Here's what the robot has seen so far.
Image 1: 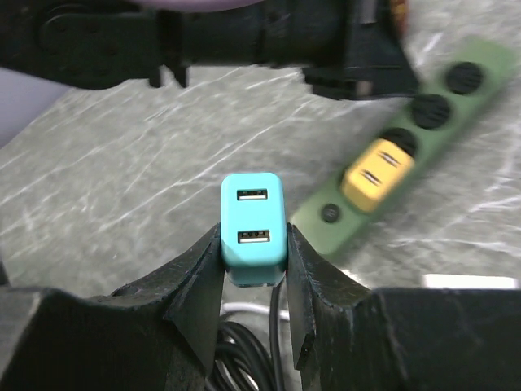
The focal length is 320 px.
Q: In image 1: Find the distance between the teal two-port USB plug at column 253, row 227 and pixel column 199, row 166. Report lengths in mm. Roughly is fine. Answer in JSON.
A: {"estimate_mm": 256}
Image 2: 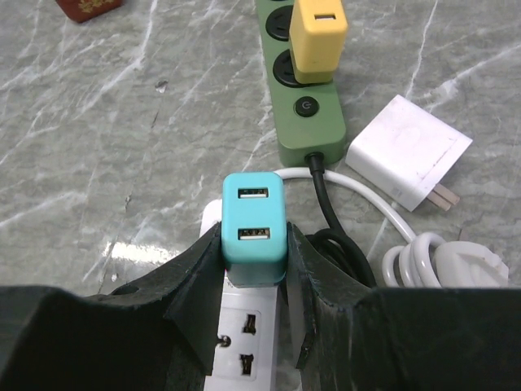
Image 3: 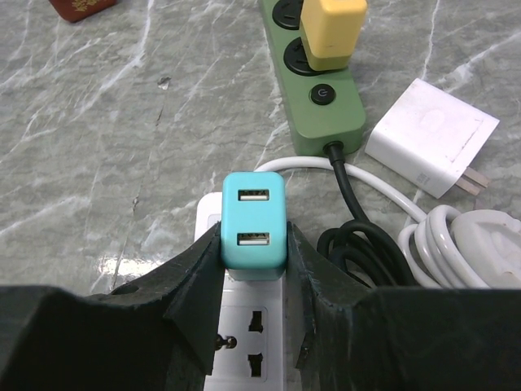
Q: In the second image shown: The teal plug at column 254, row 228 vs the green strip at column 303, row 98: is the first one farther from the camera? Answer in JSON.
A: {"estimate": false}
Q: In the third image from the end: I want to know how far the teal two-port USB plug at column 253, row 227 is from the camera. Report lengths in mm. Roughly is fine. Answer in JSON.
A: {"estimate_mm": 124}
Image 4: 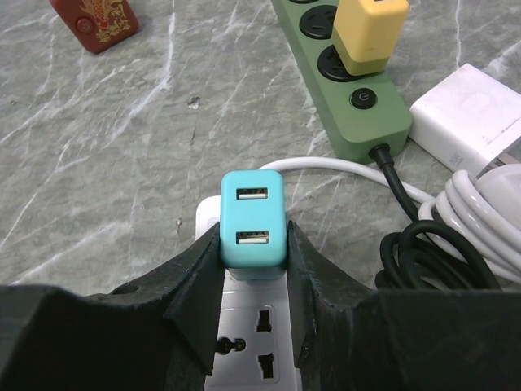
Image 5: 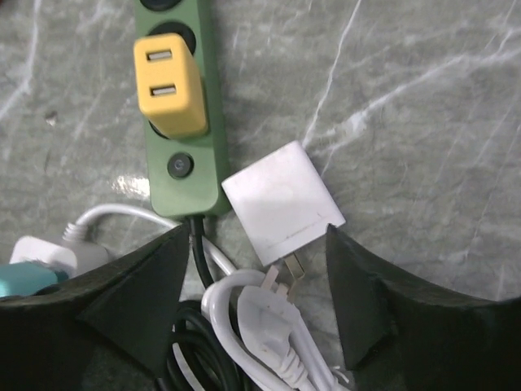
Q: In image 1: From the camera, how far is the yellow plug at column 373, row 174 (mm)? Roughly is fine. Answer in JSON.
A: {"estimate_mm": 226}
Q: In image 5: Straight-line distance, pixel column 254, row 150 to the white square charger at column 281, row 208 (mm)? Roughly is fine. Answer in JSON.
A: {"estimate_mm": 57}
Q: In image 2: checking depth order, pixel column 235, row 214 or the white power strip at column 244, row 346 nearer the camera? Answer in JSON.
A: {"estimate": "pixel column 235, row 214"}
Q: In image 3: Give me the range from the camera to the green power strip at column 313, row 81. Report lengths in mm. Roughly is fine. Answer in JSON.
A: {"estimate_mm": 215}
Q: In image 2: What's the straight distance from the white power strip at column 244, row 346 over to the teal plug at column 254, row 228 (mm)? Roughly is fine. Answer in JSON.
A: {"estimate_mm": 77}
